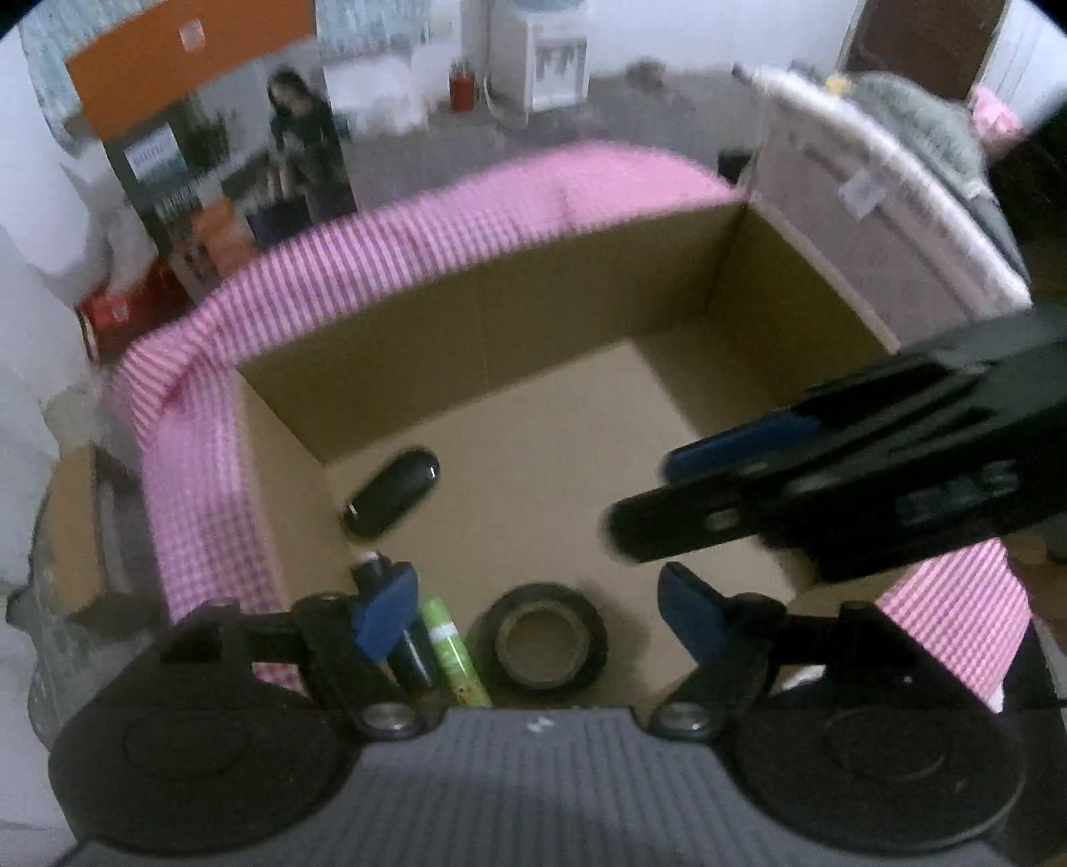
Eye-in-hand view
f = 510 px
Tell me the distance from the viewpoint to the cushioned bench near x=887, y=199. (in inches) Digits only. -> 18.3
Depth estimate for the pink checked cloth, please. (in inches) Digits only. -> 15.7
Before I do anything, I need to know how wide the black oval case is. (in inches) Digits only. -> 1.2
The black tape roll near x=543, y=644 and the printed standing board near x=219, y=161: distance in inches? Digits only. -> 40.3
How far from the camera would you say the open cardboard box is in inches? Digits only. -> 11.2
